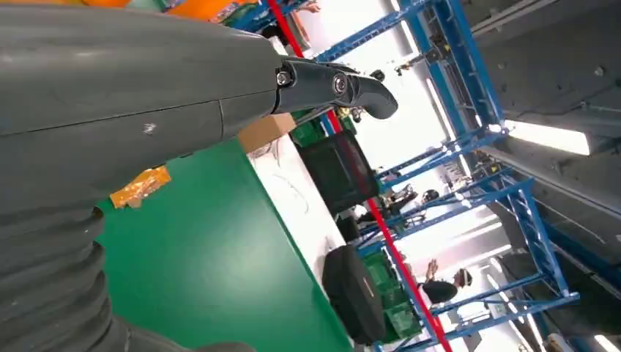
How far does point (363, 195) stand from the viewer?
1.71m

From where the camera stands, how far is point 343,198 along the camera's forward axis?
1714 millimetres

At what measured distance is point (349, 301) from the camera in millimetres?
844

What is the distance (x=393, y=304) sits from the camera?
236.0 centimetres

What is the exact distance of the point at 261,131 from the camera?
0.77 m
